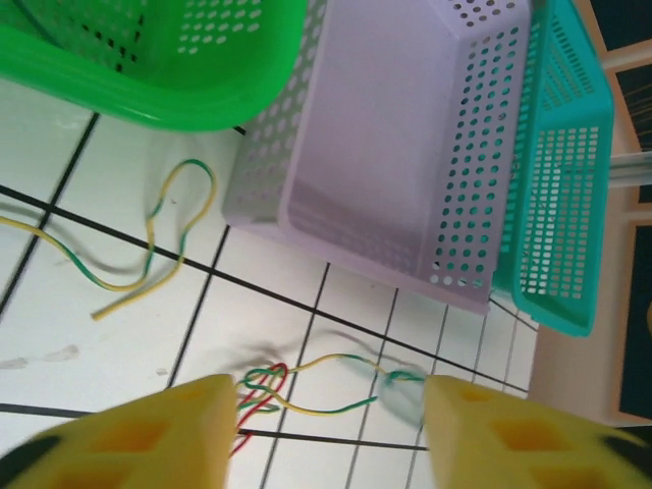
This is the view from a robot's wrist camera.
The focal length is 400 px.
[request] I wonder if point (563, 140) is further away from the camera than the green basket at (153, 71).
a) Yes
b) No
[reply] a
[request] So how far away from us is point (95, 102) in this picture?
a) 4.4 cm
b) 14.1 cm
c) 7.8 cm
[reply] b
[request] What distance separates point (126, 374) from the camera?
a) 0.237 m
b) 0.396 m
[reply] a
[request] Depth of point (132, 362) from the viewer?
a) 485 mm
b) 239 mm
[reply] b
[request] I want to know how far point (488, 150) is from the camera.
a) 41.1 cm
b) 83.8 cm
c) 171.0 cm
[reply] a
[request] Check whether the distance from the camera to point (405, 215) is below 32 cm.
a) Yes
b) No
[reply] b
